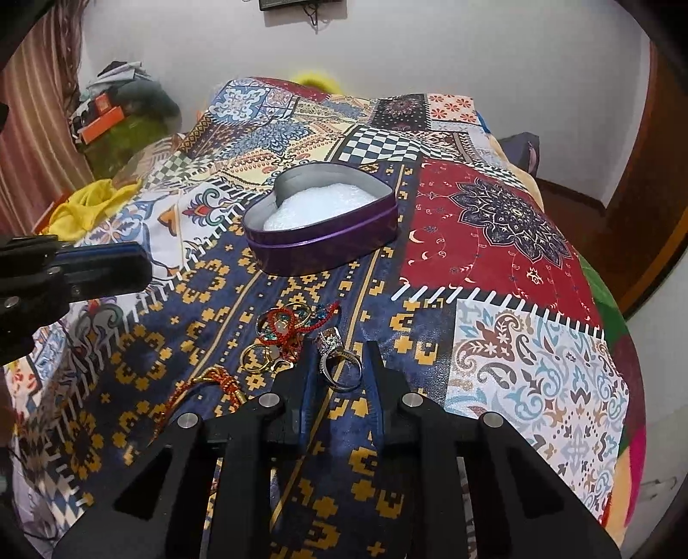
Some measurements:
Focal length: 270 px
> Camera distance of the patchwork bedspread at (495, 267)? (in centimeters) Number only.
14.5
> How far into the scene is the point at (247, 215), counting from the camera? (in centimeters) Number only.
16.6
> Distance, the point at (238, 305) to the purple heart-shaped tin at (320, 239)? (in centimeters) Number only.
6.4
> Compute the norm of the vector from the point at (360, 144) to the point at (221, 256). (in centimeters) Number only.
20.8
